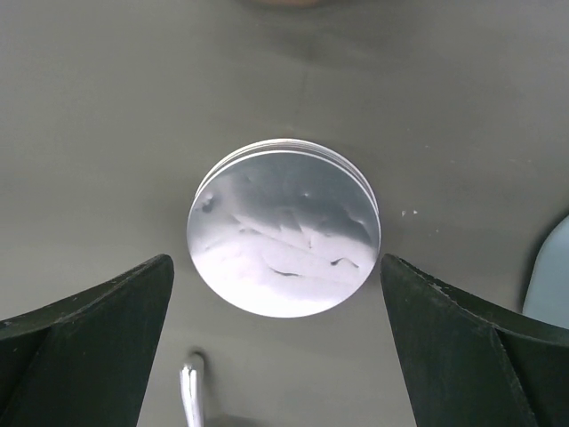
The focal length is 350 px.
The along-axis distance from the fingertips to the silver metal lid works out to 1 cm.
